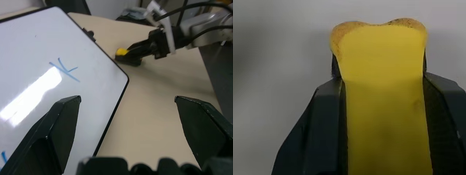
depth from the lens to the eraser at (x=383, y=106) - 9.2 cm
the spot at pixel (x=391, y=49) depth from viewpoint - 9.6 cm
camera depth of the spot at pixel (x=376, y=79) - 9.4 cm
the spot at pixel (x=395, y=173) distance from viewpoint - 8.7 cm
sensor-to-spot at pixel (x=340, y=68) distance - 9.5 cm
